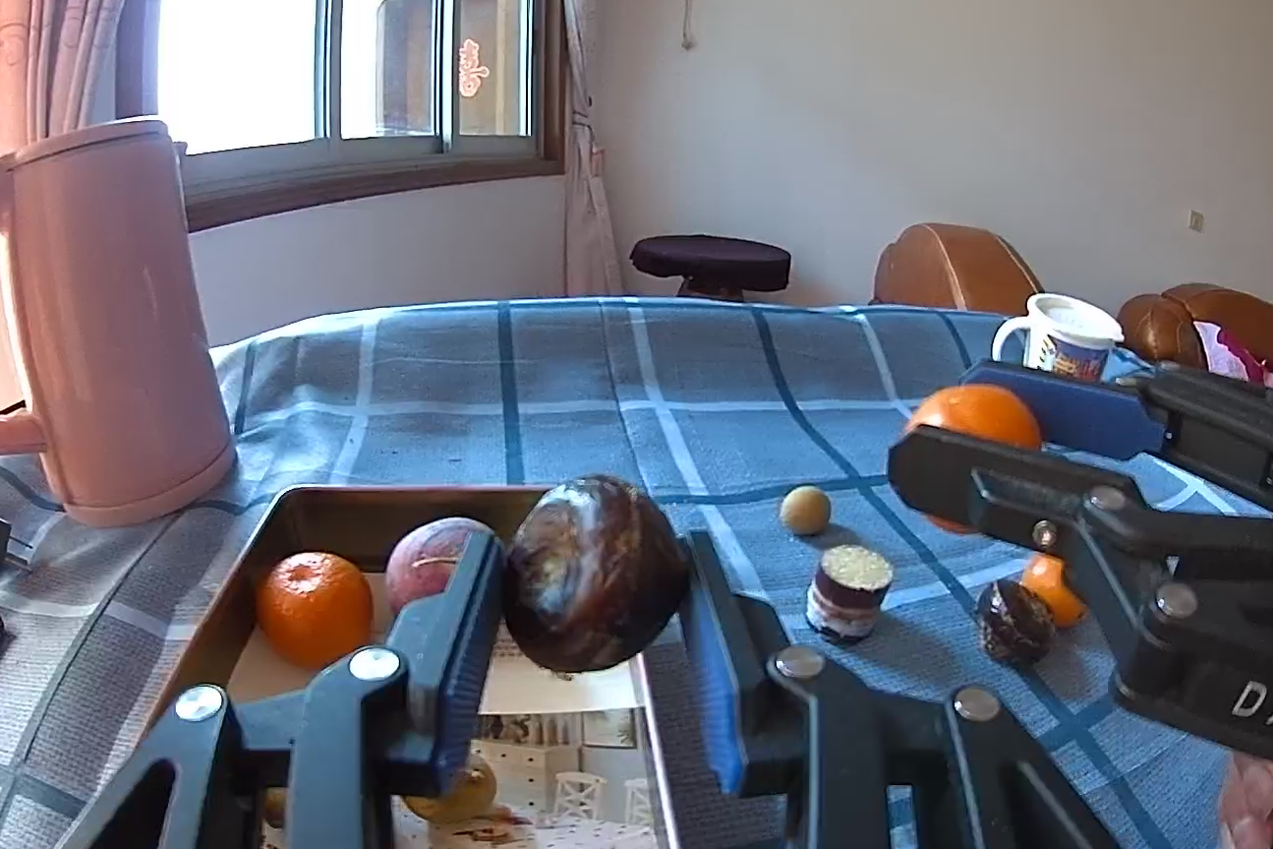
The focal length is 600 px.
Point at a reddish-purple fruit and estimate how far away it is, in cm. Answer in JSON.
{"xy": [596, 566], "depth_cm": 10.1}
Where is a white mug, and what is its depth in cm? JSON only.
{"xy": [1071, 339], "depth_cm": 38.4}
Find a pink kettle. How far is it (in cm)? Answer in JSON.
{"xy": [126, 419], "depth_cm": 27.2}
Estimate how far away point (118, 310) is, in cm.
25.9
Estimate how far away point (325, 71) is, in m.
1.234
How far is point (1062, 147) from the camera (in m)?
1.781
